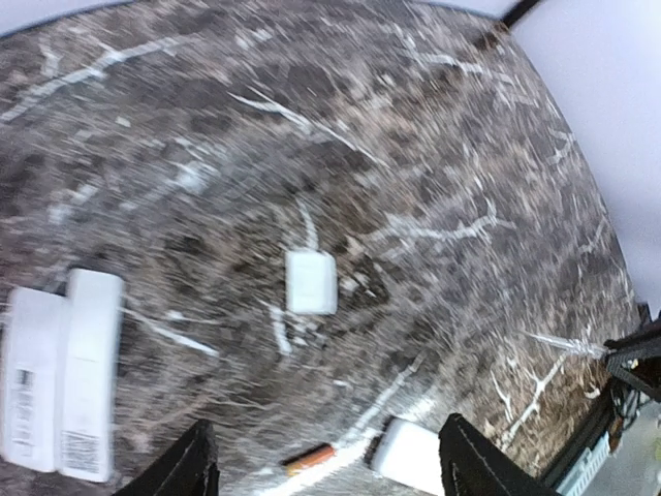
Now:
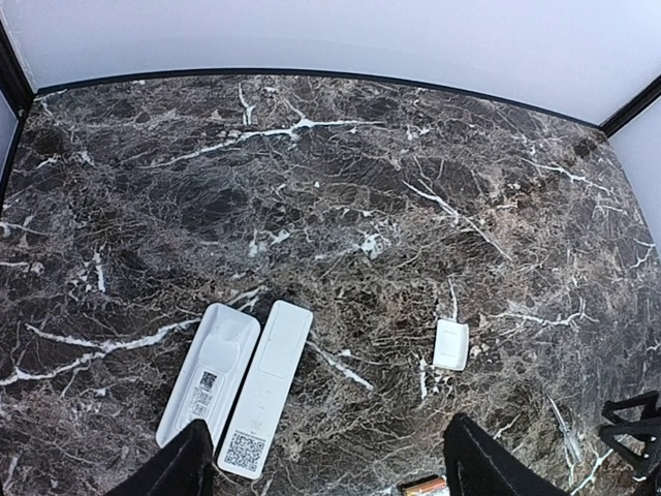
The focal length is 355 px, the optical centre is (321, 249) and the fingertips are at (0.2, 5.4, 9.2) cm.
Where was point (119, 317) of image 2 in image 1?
out of view
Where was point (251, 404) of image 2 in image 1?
[72, 398]
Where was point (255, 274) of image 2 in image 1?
[62, 244]
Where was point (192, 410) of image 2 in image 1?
[17, 415]
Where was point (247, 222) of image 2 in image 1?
[47, 186]
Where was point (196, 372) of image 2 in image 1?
[10, 372]
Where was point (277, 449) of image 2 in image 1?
[121, 441]
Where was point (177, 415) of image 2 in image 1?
[7, 424]
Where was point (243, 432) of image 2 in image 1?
[72, 431]
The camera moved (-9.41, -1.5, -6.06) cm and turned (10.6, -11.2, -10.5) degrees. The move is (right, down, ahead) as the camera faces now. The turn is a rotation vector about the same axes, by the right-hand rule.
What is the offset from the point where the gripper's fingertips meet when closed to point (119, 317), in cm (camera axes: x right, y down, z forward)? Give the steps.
Same point in image 1: out of view, so can't triangulate
Depth ~ 27.3 cm
Right of the camera ~ -17.8 cm
Down from the camera ~ 6.0 cm
Offset = (right, down, depth) - fingertips = (-17.8, 6.0, 27.3) - (0.2, 5.4, 9.2) = (-18.0, 0.6, 18.1) cm
Would closing now pinch that exact spot? no
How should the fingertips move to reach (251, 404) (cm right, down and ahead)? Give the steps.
Same point in image 1: (72, 398)
Lens distortion: too large to triangulate
Depth ~ 25.5 cm
Right of the camera ~ -5.5 cm
Down from the camera ~ 12.1 cm
Offset = (right, down, depth) - fingertips = (-5.5, 12.1, 25.5) - (0.2, 5.4, 9.2) = (-5.7, 6.7, 16.3) cm
Would closing now pinch that exact spot? no
